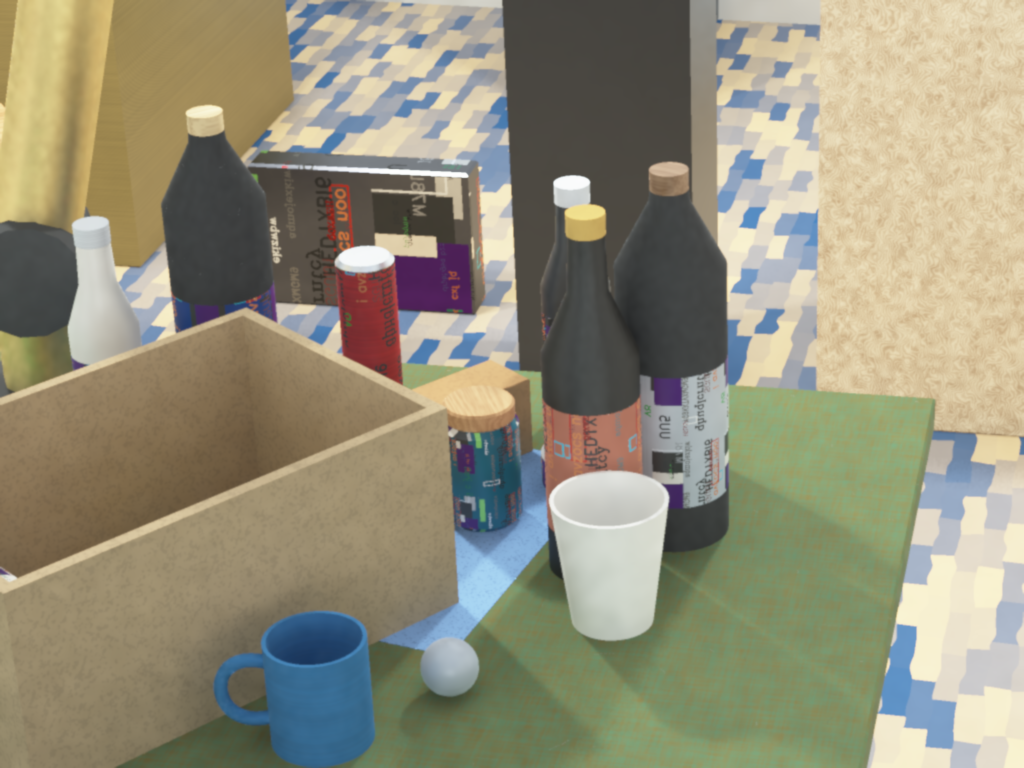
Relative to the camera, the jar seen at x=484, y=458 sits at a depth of 2.00 m.
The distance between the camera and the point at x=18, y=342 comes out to 2.20 m.
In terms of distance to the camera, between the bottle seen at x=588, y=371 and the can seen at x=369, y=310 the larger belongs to the can.
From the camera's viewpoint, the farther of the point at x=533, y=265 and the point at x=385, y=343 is the point at x=533, y=265.
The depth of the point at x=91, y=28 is 2.08 m.
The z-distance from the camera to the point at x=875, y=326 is 3.40 m.
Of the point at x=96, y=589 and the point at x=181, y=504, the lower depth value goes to the point at x=96, y=589.
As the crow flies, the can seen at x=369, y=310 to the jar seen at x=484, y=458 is 0.27 m.
